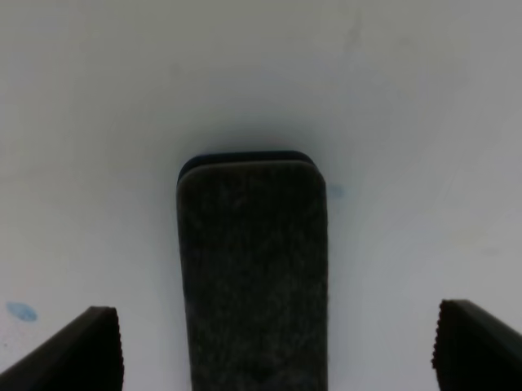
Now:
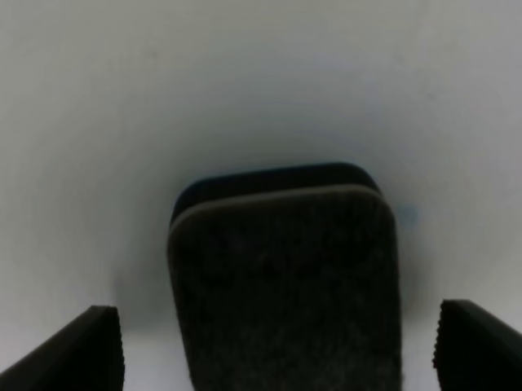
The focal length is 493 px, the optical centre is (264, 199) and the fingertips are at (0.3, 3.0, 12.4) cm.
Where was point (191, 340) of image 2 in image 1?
[187, 258]
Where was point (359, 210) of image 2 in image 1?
[303, 176]
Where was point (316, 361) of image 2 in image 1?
[270, 281]
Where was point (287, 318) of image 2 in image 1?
[252, 246]
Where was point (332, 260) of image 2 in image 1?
[283, 207]
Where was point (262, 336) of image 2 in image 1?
[235, 259]
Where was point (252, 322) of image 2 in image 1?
[229, 248]
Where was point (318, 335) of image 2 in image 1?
[271, 261]
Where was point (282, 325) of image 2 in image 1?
[249, 252]
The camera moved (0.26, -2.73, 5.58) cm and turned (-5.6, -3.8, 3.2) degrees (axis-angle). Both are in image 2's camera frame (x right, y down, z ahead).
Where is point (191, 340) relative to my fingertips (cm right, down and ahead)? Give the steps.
Match in image 1: (187, 258)
Lens distortion: small
With the camera's turn undone = (187, 258) rotated by (5.6, 3.8, -3.2) degrees = (223, 213)
Parallax in y = 213 - 340 = -127 px
Pixels from centre = 213 - 199 = 14 px
Depth = (focal length * move down - pixels from centre * move ahead) / parallax = (493 * (-2.73) - 14 * 5.58) / (-127) = (-1345.89 - 78.12) / (-127) = -1424.01 / (-127) = 11.2 cm
Right of the camera = (x - centre x) * depth / focal length = (191 - 264) * 11.2 / 493 = -1.7 cm
Down from the camera = (y - centre y) * depth / focal length = (340 - 199) * 11.2 / 493 = 3.2 cm
From the fingertips = (right, down, depth) - fingertips = (-1.7, 3.2, 11.2) - (0.3, 3.0, 12.4) = (-2.0, 0.2, -1.2) cm
Is that point where the fingertips would close? maybe
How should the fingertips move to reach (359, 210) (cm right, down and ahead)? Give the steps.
Match in image 1: (303, 176)
Lens distortion: small
With the camera's turn undone = (303, 176) rotated by (5.6, 3.8, -3.2) degrees = (334, 124)
Parallax in y = 124 - 210 = -86 px
Pixels from centre = 124 - 199 = -75 px
Depth = (focal length * move down - pixels from centre * move ahead) / parallax = (493 * (-2.73) - (-75) * 5.58) / (-86) = (-1345.89 - (-418.5)) / (-86) = -927.39 / (-86) = 10.8 cm
Right of the camera = (x - centre x) * depth / focal length = (359 - 264) * 10.8 / 493 = 2.1 cm
Down from the camera = (y - centre y) * depth / focal length = (210 - 199) * 10.8 / 493 = 0.2 cm
From the fingertips = (right, down, depth) - fingertips = (2.1, 0.2, 10.8) - (0.3, 3.0, 12.4) = (1.8, -2.8, -1.6) cm
Is that point where the fingertips would close? no
